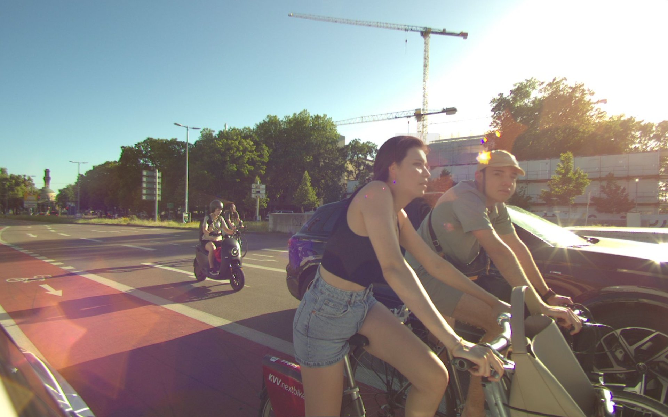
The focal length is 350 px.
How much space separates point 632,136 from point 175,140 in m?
86.1

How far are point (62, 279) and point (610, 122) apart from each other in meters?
71.8

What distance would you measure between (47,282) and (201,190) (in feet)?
197

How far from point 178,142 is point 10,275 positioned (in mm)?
78523

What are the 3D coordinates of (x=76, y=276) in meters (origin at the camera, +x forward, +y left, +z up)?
(7.91, 5.74, -1.53)

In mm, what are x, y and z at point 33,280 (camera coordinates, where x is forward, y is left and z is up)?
(7404, 6293, -1528)

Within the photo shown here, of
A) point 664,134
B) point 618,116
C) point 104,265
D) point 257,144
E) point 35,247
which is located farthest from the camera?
point 257,144

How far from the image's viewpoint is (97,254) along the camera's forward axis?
12.0 m

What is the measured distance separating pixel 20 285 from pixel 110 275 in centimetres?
157

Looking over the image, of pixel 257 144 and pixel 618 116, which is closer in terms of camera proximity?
pixel 618 116

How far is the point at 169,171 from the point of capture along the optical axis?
262ft

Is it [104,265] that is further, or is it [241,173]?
[241,173]

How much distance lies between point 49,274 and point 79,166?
5150cm

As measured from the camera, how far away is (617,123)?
154 feet

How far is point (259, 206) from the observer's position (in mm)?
47800

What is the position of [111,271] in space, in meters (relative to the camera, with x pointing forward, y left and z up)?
(8.58, 5.38, -1.54)

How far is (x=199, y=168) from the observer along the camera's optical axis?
6384cm

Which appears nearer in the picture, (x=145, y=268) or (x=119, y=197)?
(x=145, y=268)

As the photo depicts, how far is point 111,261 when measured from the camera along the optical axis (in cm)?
1026

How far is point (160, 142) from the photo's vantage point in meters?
75.3

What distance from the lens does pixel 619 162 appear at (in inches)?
1525

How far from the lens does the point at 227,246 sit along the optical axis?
636 centimetres

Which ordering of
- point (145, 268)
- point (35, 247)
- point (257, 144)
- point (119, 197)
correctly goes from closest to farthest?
1. point (145, 268)
2. point (35, 247)
3. point (257, 144)
4. point (119, 197)
